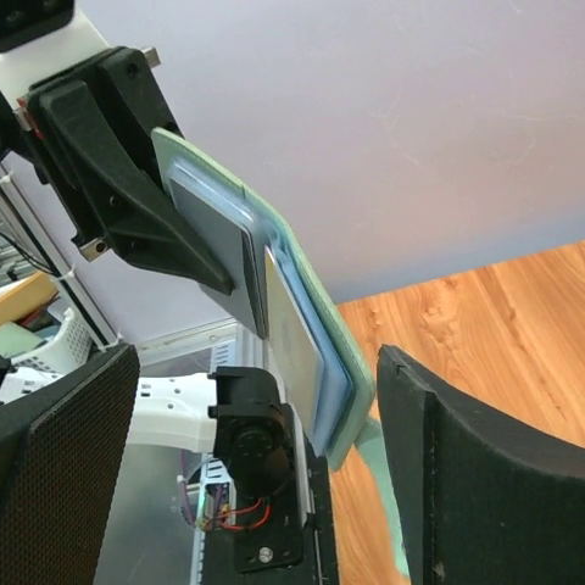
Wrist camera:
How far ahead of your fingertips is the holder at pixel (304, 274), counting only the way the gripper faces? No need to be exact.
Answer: The remaining forward travel before the fingers are even with the holder at pixel (304, 274) is 2 in.
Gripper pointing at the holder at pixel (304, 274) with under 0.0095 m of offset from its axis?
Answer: no
